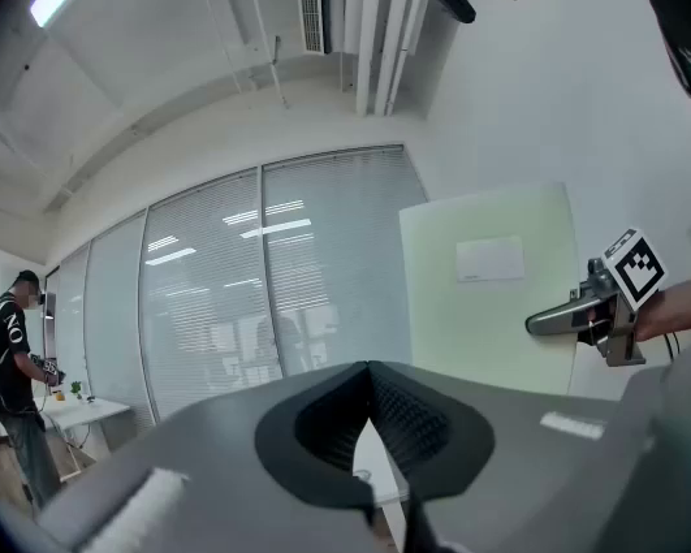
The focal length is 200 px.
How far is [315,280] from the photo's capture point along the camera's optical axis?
1.108 m

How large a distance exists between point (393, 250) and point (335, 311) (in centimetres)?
48.6

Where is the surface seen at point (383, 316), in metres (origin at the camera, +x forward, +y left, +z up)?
(1.044, -0.203, -0.222)

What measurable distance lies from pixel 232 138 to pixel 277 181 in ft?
2.271

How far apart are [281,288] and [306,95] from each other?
69.39 inches

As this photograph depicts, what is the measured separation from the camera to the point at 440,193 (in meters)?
1.183

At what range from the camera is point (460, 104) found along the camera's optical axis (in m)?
0.950

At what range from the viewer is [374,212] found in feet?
3.856

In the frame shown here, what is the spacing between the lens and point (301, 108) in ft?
4.548

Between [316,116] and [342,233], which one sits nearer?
[342,233]

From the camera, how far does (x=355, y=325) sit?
3.431 feet

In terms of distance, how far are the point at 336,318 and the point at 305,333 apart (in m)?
0.190

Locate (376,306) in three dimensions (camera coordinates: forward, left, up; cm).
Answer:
(105.8, -16.9, -16.5)

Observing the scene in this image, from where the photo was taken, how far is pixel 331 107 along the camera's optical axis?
1.380m

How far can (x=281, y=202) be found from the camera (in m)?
1.225

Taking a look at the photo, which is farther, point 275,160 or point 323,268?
point 275,160

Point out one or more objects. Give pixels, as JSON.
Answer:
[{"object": "board", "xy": [492, 289]}]

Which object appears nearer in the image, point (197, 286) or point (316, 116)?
point (197, 286)
